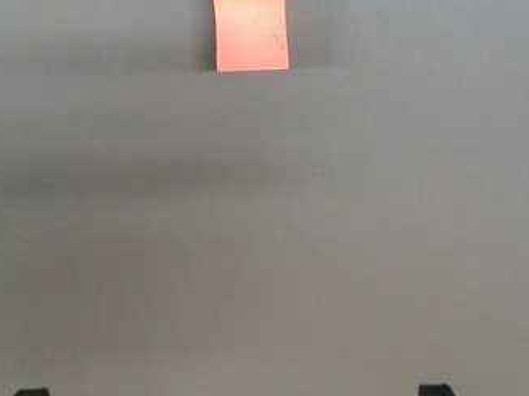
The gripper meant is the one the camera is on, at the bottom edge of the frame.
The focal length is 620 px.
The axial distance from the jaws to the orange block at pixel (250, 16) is 360 mm.
